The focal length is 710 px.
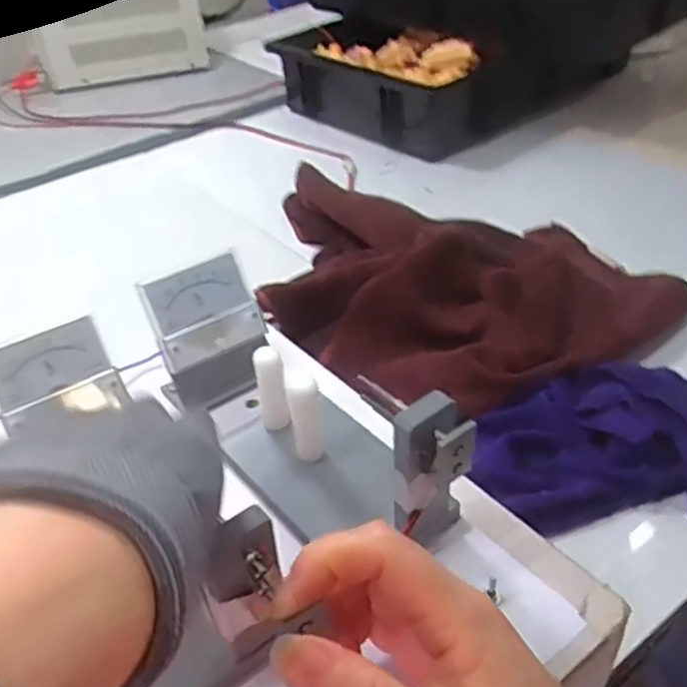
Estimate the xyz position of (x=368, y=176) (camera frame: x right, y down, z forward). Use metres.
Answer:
(0.030, -0.199, 0.853)

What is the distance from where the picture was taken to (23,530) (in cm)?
14.1

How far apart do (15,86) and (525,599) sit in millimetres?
1130

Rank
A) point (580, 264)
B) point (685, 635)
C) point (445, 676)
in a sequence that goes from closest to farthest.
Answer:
point (445, 676), point (580, 264), point (685, 635)

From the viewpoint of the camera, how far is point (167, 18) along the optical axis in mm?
1115

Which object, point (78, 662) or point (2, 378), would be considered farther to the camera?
point (2, 378)

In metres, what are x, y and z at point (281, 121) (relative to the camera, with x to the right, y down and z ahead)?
(-0.085, -0.300, 0.964)

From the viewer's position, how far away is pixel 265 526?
258mm

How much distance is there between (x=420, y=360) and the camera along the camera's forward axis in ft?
1.73

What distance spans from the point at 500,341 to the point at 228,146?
0.52 metres

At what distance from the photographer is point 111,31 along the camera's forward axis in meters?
1.10

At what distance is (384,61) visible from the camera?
1000 mm

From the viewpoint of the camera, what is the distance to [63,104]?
109.2 centimetres

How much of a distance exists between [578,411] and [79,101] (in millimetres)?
953

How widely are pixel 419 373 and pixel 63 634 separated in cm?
40.0

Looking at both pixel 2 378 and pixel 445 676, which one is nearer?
pixel 445 676

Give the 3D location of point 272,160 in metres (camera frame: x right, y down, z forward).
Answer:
(-0.087, -0.221, 0.861)

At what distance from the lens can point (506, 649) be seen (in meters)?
0.23

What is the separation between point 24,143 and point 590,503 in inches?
34.38

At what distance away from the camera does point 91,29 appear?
3.567 ft

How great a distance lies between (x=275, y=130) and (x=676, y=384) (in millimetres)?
627

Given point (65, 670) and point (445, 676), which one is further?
point (445, 676)

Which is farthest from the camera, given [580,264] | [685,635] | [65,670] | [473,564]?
[685,635]
